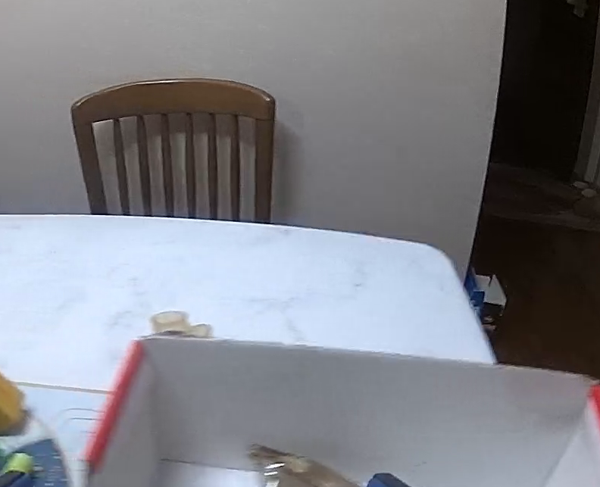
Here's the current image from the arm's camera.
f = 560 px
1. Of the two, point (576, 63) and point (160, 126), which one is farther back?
Point (576, 63)
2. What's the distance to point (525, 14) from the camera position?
257 cm
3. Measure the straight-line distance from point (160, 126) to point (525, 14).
218 cm
